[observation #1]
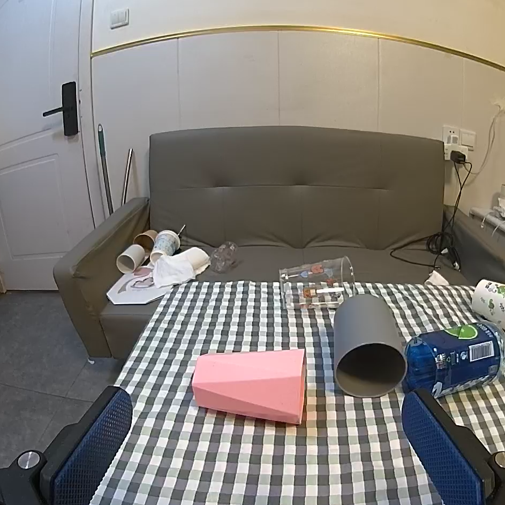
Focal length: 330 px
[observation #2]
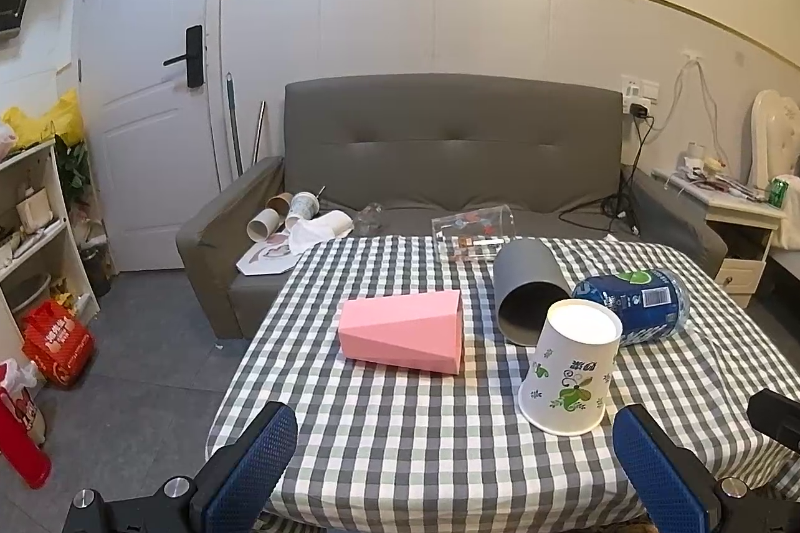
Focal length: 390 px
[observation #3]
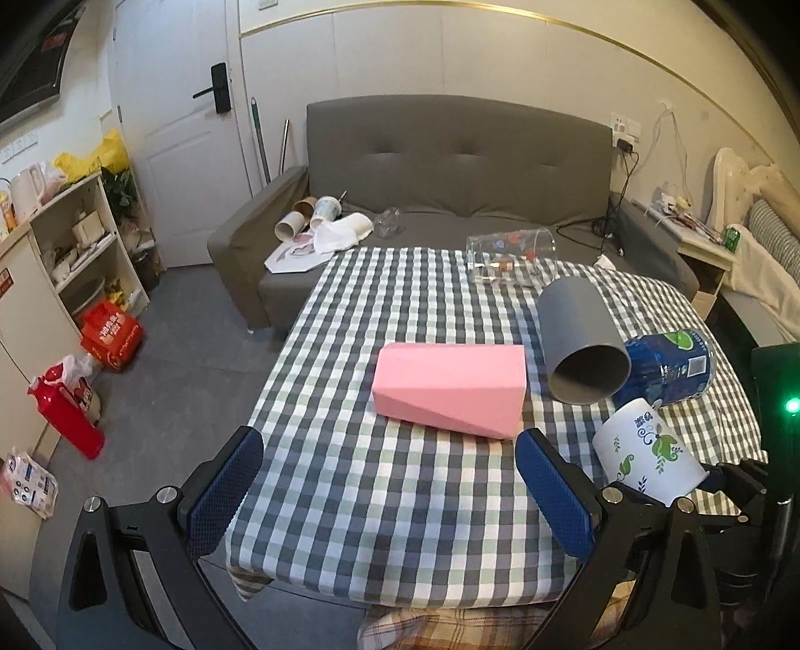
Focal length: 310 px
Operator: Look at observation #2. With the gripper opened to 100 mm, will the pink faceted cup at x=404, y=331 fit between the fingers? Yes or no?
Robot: yes
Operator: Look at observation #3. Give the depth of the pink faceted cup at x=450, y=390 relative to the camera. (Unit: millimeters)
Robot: Looks like 181 mm.
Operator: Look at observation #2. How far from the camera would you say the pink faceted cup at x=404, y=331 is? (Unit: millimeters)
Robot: Depth: 289 mm.
